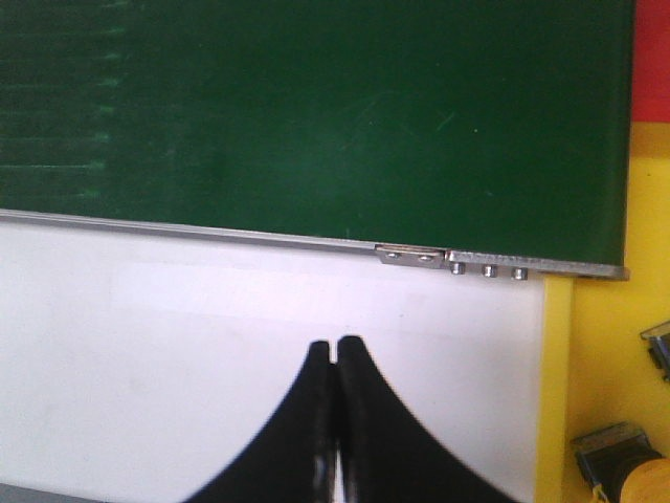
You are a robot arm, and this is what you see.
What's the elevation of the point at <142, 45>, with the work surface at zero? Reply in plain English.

Relative to the work surface, the height of the point at <142, 45> is 7.0 cm.

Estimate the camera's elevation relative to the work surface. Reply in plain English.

The camera is 31.4 cm above the work surface.

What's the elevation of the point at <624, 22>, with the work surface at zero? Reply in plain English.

The point at <624, 22> is 6.7 cm above the work surface.

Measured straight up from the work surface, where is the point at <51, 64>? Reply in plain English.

The point at <51, 64> is 7.0 cm above the work surface.

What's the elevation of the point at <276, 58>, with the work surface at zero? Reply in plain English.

Measured up from the work surface, the point at <276, 58> is at 6.9 cm.

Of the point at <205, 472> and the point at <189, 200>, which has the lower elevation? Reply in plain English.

Of the point at <205, 472> and the point at <189, 200>, the point at <205, 472> is lower.

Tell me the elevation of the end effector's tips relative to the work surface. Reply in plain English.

The tool tip's height over the work surface is 19.5 cm.

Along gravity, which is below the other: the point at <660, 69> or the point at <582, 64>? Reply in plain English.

The one that's lower is the point at <660, 69>.

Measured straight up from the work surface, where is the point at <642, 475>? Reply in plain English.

The point at <642, 475> is 7.7 cm above the work surface.

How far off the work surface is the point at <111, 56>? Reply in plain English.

Relative to the work surface, the height of the point at <111, 56> is 7.0 cm.

